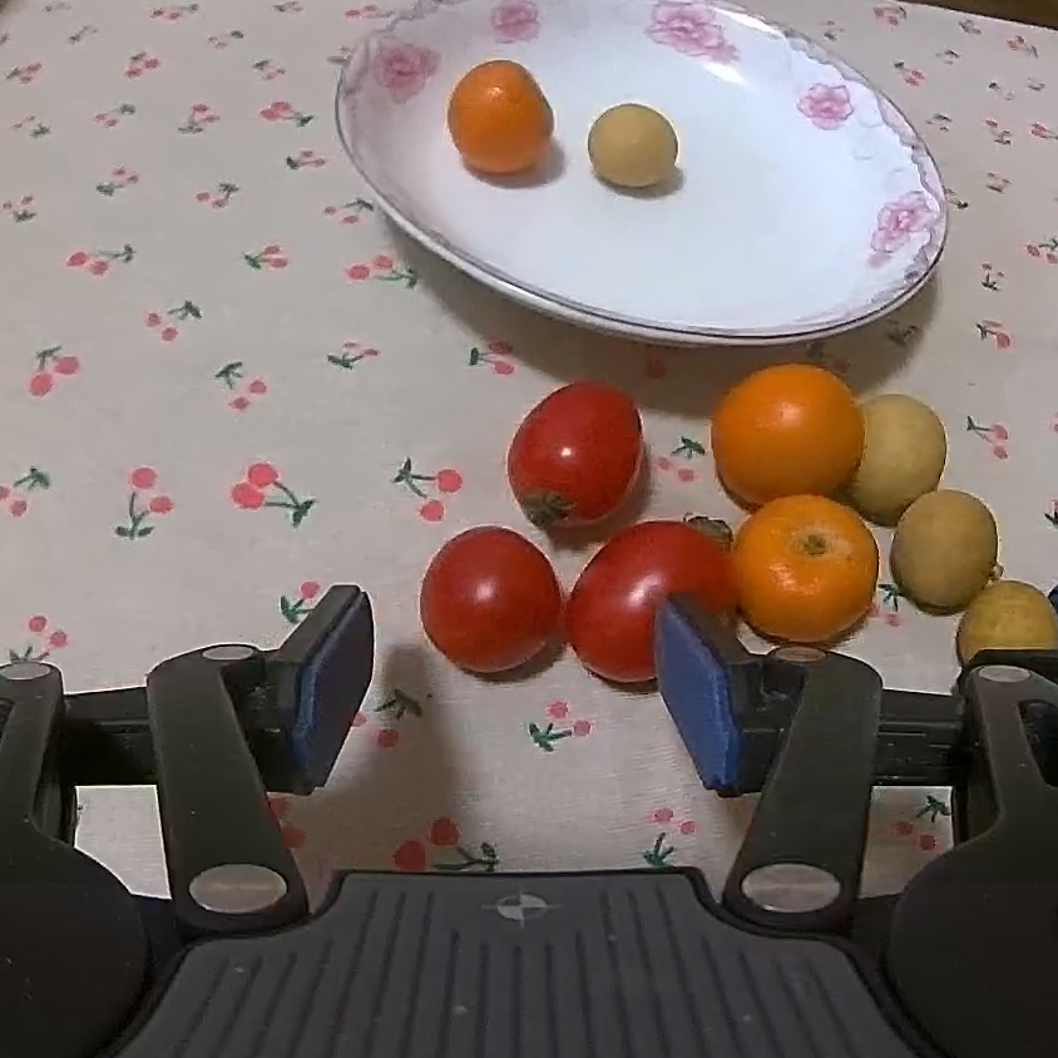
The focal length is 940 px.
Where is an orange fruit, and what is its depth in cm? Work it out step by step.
Pixel: (790, 423)
Edges: (777, 365), (796, 492)
Span in pixels = √((796 - 777)² + (492 - 365)²) = 128 px
Real span ≈ 3.0 cm
Depth = focal length × real span / span in pixels = 940 × 3.0 / 128 = 22.0 cm
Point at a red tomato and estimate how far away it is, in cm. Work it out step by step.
Pixel: (492, 598)
Edges: (449, 540), (528, 659)
Span in pixels = √((528 - 449)² + (659 - 540)²) = 143 px
Real span ≈ 2.9 cm
Depth = focal length × real span / span in pixels = 940 × 2.9 / 143 = 19.1 cm
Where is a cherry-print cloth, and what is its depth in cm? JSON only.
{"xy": [94, 371], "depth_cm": 22.3}
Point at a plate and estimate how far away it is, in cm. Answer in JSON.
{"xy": [797, 218], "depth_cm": 29.1}
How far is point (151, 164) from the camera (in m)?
0.279
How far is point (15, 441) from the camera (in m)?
0.205
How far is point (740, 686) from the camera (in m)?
0.106
